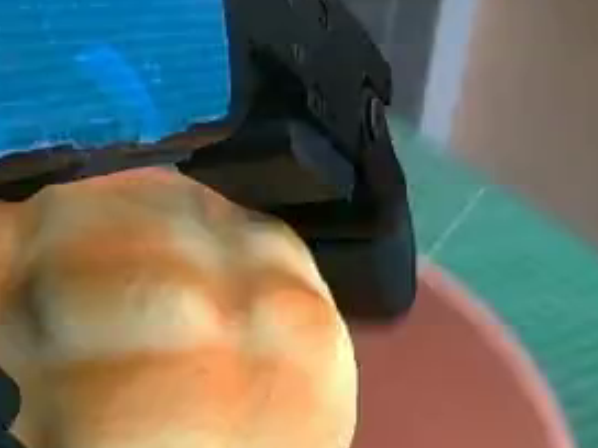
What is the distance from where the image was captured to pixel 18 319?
0.13 meters

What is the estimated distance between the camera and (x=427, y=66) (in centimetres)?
133.6

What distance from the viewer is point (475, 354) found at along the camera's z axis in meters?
0.22

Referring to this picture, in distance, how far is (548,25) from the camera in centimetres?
293.2

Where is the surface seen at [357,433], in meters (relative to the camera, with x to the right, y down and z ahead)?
(0.016, 0.060, 0.246)

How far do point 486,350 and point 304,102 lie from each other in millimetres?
103

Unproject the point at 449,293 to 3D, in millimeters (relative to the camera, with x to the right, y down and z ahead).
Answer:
(39, 18, 231)

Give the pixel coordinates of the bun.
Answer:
(165,354)

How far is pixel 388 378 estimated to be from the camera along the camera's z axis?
0.24 m

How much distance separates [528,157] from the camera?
2.15 m

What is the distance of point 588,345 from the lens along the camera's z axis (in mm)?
360

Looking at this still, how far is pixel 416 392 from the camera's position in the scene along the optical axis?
23.5 cm
